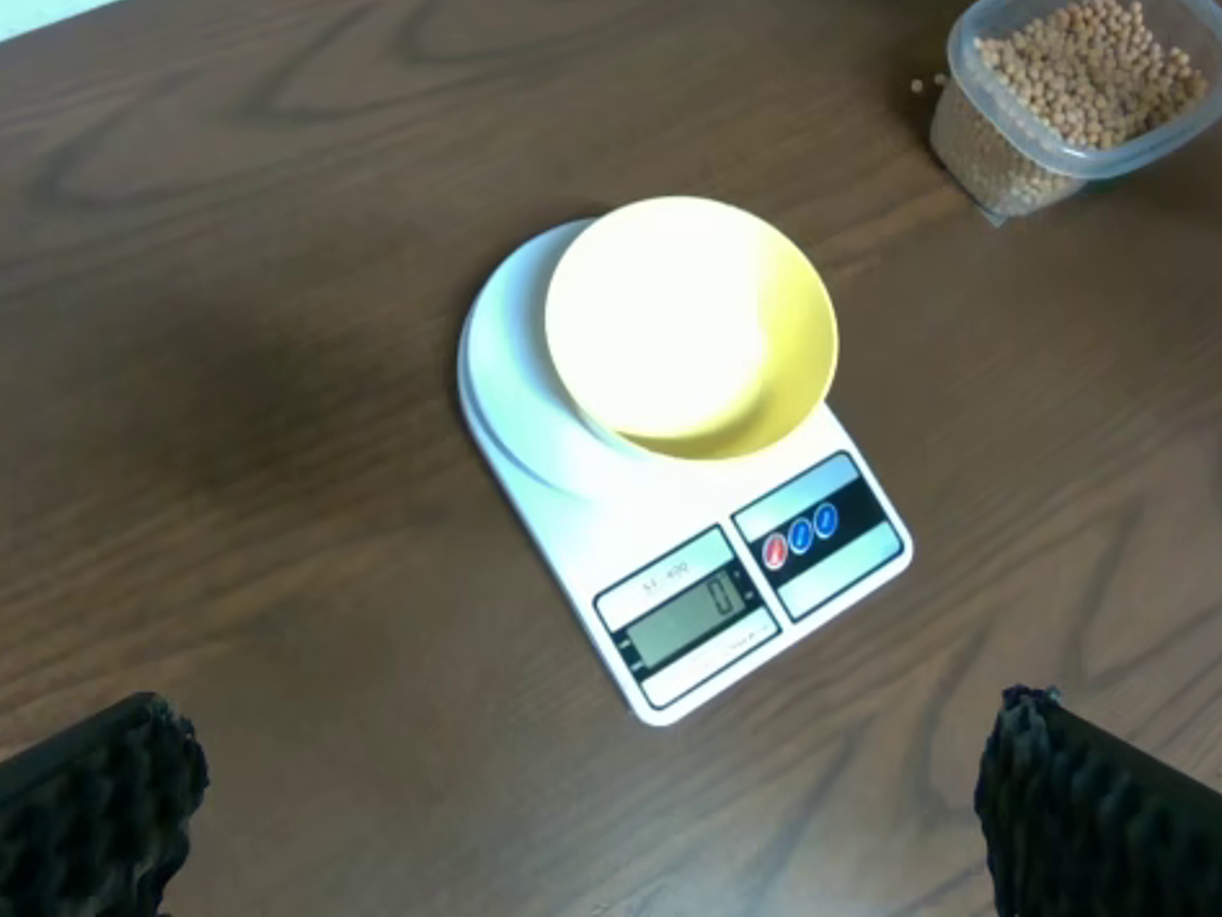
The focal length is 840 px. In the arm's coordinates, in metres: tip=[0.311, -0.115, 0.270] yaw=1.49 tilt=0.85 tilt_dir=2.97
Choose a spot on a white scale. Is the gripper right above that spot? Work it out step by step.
White scale: pixel (709, 556)
Going straight down, the gripper lands at: (519, 779)
Offset right in the picture ~ 0.079 m
Offset up in the picture ~ 0.093 m
Picture right, in the arm's axes = (cos(yaw), sin(yaw)) = (cos(1.49), sin(1.49)) = (0.081, 0.997)
Picture up, in the arm's axes = (-sin(yaw), cos(yaw)) = (-0.997, 0.081)
Move = offset right * picture right + offset up * picture up = 0.079 * (0.081, 0.997) + 0.093 * (-0.997, 0.081) = (-0.086, 0.086) m
Goal = tip + move = (0.311, -0.115) + (-0.086, 0.086) = (0.225, -0.029) m
Length of the move = sqrt((-0.086)**2 + 0.086**2) = 0.122 m
Lined up (within 0.02 m)? 0.122 >= 0.02, so no
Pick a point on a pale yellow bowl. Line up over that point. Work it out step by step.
Pale yellow bowl: pixel (691, 326)
Going straight down, the gripper lands at: (519, 779)
Offset right in the picture ~ 0.069 m
Offset up in the picture ~ 0.194 m
Picture right, in the arm's axes = (cos(yaw), sin(yaw)) = (cos(1.49), sin(1.49)) = (0.081, 0.997)
Picture up, in the arm's axes = (-sin(yaw), cos(yaw)) = (-0.997, 0.081)
Move = offset right * picture right + offset up * picture up = 0.069 * (0.081, 0.997) + 0.194 * (-0.997, 0.081) = (-0.188, 0.085) m
Goal = tip + move = (0.311, -0.115) + (-0.188, 0.085) = (0.123, -0.030) m
Length of the move = sqrt((-0.188)**2 + 0.085**2) = 0.206 m
Lined up before moving (within 0.02 m)? 0.206 >= 0.02, so no
